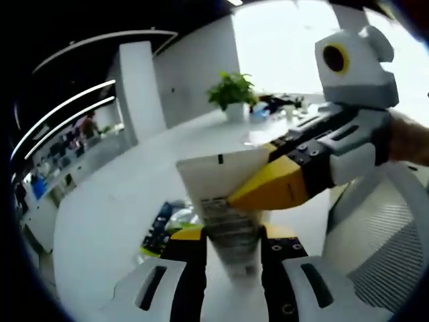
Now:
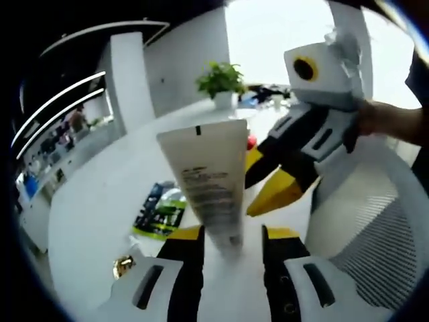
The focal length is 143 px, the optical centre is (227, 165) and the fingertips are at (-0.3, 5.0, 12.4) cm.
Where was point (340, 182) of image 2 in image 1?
[361, 199]
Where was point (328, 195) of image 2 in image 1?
[347, 213]
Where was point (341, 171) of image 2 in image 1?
[363, 184]
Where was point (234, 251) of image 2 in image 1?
[249, 281]
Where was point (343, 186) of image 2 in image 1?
[365, 203]
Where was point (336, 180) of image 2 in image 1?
[357, 196]
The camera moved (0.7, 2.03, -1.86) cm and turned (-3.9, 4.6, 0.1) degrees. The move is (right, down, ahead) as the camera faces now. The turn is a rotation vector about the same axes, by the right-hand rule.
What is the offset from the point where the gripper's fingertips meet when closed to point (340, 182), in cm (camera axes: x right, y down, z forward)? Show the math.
In image 1: (361, 199)
Lens distortion: too large to triangulate
Depth ≈ 20.1 cm
Right of the camera ≈ 20.6 cm
Down from the camera ≈ 3.2 cm
Offset = (right, down, depth) − fingertips = (20.6, 3.2, 20.1) − (-0.3, 5.0, 12.4) = (20.9, -1.8, 7.7) cm
Is that point where the fingertips would close? no
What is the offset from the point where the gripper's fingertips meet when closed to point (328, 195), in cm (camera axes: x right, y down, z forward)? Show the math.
In image 1: (347, 213)
Lens distortion: too large to triangulate
Depth ≈ 22.6 cm
Right of the camera ≈ 19.7 cm
Down from the camera ≈ 5.9 cm
Offset = (right, down, depth) − fingertips = (19.7, 5.9, 22.6) − (-0.3, 5.0, 12.4) = (20.0, 0.9, 10.2) cm
Is that point where the fingertips would close? no
